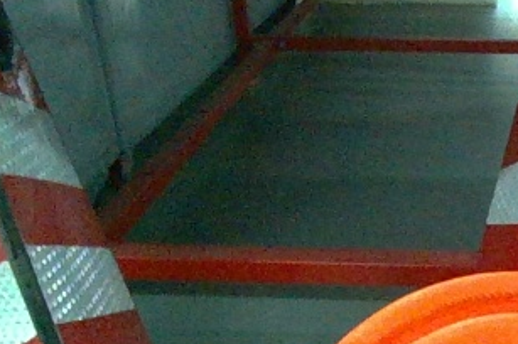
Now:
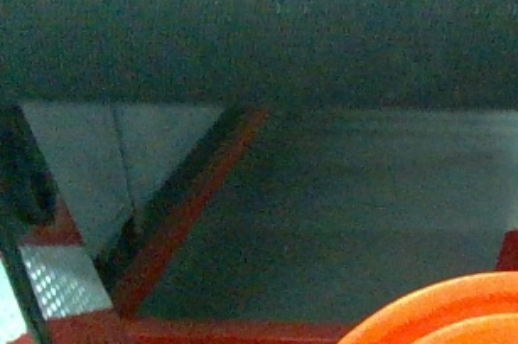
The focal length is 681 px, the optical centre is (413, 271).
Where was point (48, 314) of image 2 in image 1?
[2, 168]
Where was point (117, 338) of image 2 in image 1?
[86, 220]
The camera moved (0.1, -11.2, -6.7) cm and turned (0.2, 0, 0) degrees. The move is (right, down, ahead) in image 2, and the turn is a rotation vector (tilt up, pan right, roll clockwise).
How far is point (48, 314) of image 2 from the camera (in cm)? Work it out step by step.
In image 1: (2, 168)
Lens distortion: small
With the camera's turn undone = (2, 168) rotated by (-0.2, 0, 0) degrees = (2, 170)
Parallax in y = 170 - 314 = -144 px
Pixels from centre = 170 - 271 = -101 px
Depth = (focal length × move down - pixels from centre × move ahead) / parallax = (681 × (-11.2) - (-101) × (-6.7)) / (-144) = (-7627.2 - 676.7) / (-144) = -8303.9 / (-144) = 57.7 cm
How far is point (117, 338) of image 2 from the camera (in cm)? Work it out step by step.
In image 1: (86, 220)
Lens distortion: small
With the camera's turn undone = (86, 220) rotated by (-0.2, 0, 0) degrees = (86, 222)
Parallax in y = 222 - 338 = -116 px
Pixels from centre = 222 - 271 = -49 px
Depth = (focal length × move down - pixels from centre × move ahead) / parallax = (681 × (-11.2) - (-49) × (-6.7)) / (-116) = (-7627.2 - 328.3) / (-116) = -7955.5 / (-116) = 68.6 cm
